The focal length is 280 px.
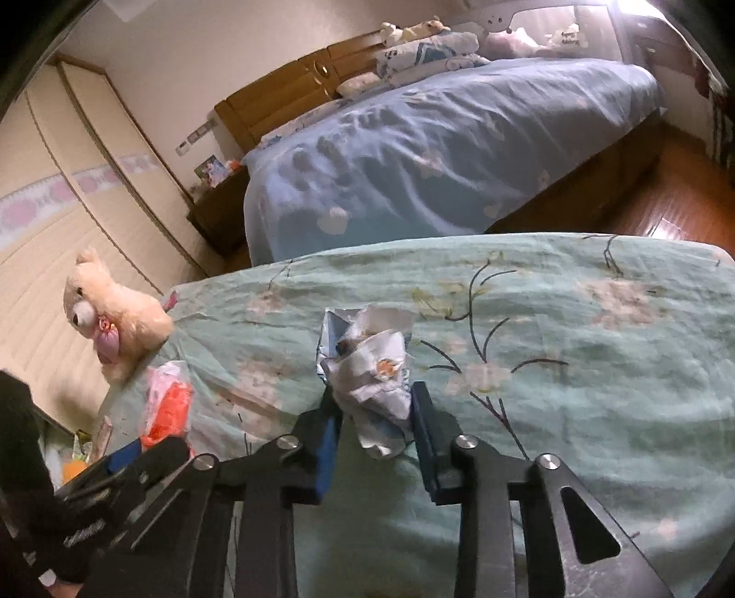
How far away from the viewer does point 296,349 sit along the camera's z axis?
0.607 feet

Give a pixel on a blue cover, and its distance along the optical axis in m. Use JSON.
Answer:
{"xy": [436, 152], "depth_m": 0.329}

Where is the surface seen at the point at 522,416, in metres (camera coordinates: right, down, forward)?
(0.061, 0.041, 0.099)

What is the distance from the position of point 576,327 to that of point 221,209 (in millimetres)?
2077

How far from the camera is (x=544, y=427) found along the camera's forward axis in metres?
0.092

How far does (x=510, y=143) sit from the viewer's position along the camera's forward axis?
0.347m

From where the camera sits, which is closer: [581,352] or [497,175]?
[581,352]

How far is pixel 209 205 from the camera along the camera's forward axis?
1618 millimetres

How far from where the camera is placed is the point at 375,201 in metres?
0.327

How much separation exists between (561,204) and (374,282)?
1.889 feet

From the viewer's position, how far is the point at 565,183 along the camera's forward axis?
18.48 inches

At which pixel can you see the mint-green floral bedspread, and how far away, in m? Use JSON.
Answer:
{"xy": [573, 368], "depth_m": 0.099}

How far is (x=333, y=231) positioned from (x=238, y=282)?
0.418 ft

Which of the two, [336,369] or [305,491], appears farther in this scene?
[336,369]

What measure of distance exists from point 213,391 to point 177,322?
0.685 ft

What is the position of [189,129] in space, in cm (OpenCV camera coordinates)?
(-141.9, -143.4, 147.2)

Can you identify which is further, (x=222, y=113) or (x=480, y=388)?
(x=222, y=113)

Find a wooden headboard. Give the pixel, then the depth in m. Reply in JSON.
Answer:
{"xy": [294, 101], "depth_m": 1.637}

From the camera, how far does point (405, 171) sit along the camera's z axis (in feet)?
1.067

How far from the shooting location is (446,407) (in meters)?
0.117
